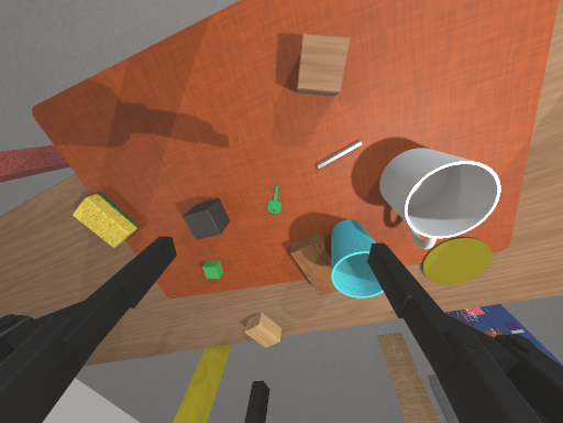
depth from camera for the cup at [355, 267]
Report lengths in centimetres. In this image, the depth of the cup at [355, 267] is roughly 30.9 cm.
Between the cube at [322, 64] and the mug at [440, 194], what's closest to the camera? Comparing how far the cube at [322, 64] and the mug at [440, 194] are from the camera, the nearer is the cube.
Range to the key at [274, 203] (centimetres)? Relative to the camera, the key at [274, 203] sits at a depth of 32.9 cm.
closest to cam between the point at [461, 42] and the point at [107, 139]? Between the point at [461, 42] and the point at [107, 139], the one that comes first in depth is the point at [461, 42].
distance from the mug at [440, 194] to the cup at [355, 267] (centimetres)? The straight-line distance between the mug at [440, 194] and the cup at [355, 267] is 16.2 cm.
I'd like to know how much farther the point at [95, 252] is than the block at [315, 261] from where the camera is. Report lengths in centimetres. Measured from the camera, the point at [95, 252] sits behind the block at [315, 261] by 10.3 cm.
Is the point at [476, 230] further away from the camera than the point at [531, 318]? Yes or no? no
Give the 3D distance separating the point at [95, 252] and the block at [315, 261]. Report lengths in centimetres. The point at [95, 252] and the block at [315, 261] are 48.6 cm apart.
